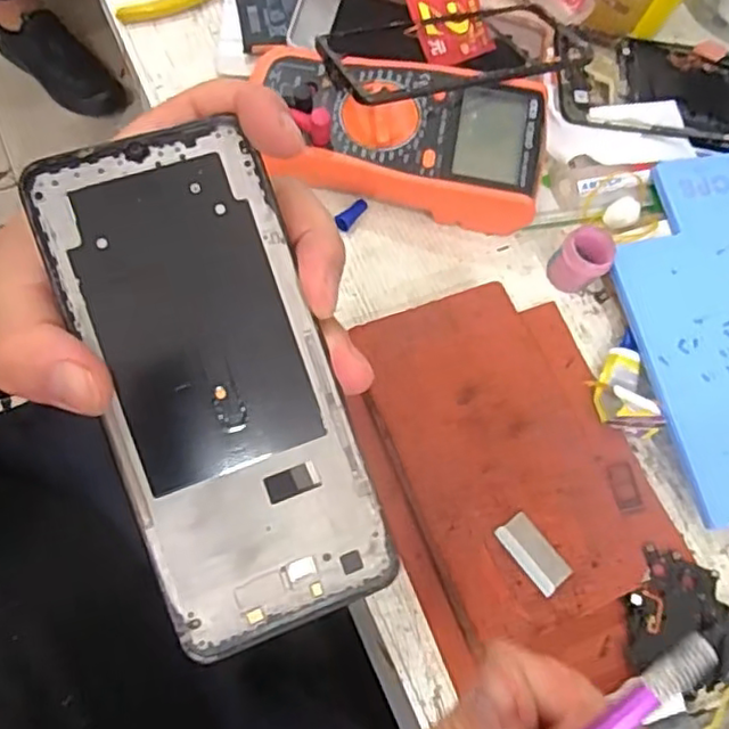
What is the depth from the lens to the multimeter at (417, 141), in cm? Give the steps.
Edges: (249, 76), (545, 124)
Real span across the view ≈ 17.9 cm
Span in pixels = sqrt((545 - 249)^2 + (124 - 76)^2) = 300 px
Focal length ≈ 710 px
Distance = focal length * real span / span in pixels = 710 * 17.9 / 300 = 42.4 cm
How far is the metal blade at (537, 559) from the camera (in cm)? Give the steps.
Edges: (506, 521), (560, 586)
Real span across the view ≈ 4.2 cm
Span in pixels = sqrt((560 - 506)^2 + (586 - 521)^2) = 85 px
Distance = focal length * real span / span in pixels = 710 * 4.2 / 85 = 35.1 cm
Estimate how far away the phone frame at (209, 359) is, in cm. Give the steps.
Edges: (125, 138), (301, 626)
Real span across the view ≈ 16.4 cm
Span in pixels = sqrt((301 - 125)^2 + (626 - 138)^2) = 519 px
Distance = focal length * real span / span in pixels = 710 * 16.4 / 519 = 22.4 cm
